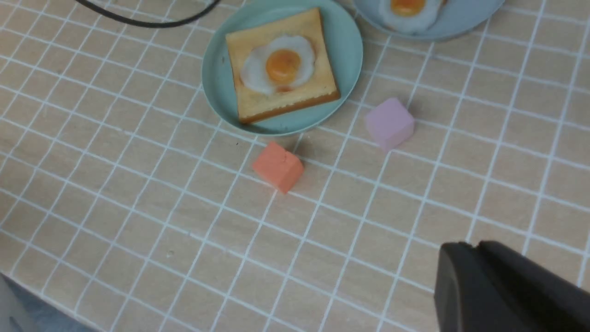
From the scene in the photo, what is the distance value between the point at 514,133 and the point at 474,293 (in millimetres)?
376

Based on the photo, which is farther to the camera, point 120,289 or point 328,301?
point 120,289

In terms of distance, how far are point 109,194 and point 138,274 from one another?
0.336ft

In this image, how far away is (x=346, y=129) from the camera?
0.450 m

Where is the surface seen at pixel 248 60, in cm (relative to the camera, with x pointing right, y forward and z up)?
(-6.3, 47.4, 12.8)

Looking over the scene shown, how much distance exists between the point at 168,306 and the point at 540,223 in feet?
1.192

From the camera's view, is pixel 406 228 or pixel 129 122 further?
pixel 129 122

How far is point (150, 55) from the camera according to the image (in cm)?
53.3

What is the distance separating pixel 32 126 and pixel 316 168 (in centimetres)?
37.1

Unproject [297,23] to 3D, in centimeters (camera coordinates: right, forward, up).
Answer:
(-0.7, 48.0, 17.2)

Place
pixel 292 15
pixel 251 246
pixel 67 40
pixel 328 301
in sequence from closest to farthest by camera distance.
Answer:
pixel 328 301 → pixel 251 246 → pixel 292 15 → pixel 67 40

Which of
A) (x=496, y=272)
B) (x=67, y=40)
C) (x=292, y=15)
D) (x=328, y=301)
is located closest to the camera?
(x=496, y=272)

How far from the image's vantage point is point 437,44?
46.6cm

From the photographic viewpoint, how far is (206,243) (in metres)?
0.433

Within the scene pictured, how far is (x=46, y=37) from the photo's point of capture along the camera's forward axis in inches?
22.78

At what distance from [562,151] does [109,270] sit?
18.47 inches

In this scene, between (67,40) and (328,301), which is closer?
(328,301)

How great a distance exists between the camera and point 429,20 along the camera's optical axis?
0.466 meters

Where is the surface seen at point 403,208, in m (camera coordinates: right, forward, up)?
(0.097, 0.410, -0.034)

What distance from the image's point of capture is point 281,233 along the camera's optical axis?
0.423m

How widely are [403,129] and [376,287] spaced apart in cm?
15.1

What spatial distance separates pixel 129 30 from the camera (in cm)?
55.4

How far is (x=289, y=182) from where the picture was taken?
0.425 metres
